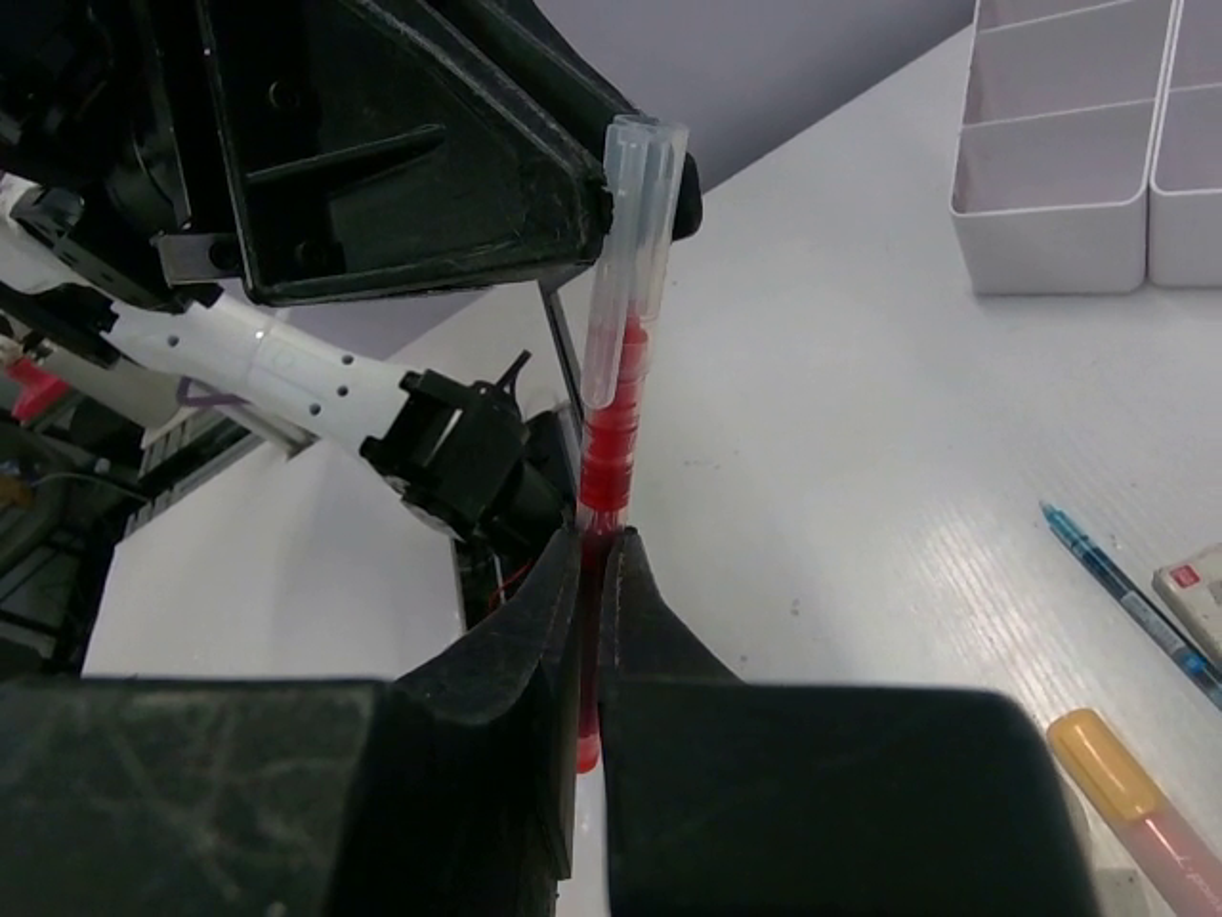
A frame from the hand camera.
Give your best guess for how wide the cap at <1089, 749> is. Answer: My estimate is 2.5 cm.
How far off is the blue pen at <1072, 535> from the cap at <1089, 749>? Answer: About 10.3 cm apart.
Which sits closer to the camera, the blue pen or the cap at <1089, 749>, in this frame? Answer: The cap is closest.
